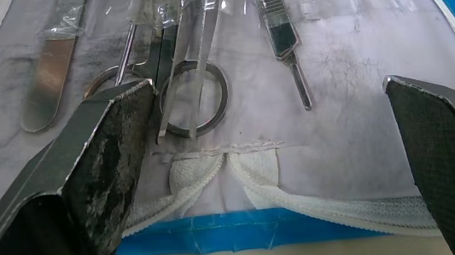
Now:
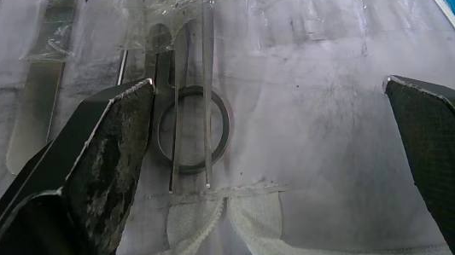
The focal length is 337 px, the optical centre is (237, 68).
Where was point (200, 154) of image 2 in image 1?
[202, 116]
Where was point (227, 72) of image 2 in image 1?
[227, 47]
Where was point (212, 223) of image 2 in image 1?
[213, 174]
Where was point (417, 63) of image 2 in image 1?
[404, 41]
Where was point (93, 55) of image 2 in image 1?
[104, 30]
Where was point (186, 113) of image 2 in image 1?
[190, 81]
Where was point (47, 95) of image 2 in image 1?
[60, 65]
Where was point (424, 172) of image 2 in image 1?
on the gripper
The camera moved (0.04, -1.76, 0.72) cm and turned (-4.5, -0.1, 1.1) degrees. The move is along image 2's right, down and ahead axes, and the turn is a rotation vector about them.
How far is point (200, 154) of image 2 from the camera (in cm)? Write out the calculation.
Same point in image 1: (202, 116)
Lens distortion: small
Corrected for the turn = (202, 116) rotated by (4.5, 0.1, -1.1) degrees = (204, 90)
Shift in y = 90 - 154 = -64 px
Pixels from centre = 90 - 68 = 22 px
Depth = (focal length × move down - pixels from centre × move ahead) / shift = (337 × (-1.76) - 22 × 0.72) / (-64) = (-593.12 - 15.84) / (-64) = -608.96 / (-64) = 9.5 cm
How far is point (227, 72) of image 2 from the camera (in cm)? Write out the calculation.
Same point in image 1: (227, 47)
Lens distortion: small
Corrected for the turn = (227, 47) rotated by (4.5, 0.1, -1.1) degrees = (227, 20)
Shift in y = 20 - 72 = -52 px
Pixels from centre = 20 - 68 = -48 px
Depth = (focal length × move down - pixels from centre × move ahead) / shift = (337 × (-1.76) - (-48) × 0.72) / (-52) = (-593.12 - (-34.56)) / (-52) = -558.56 / (-52) = 10.7 cm
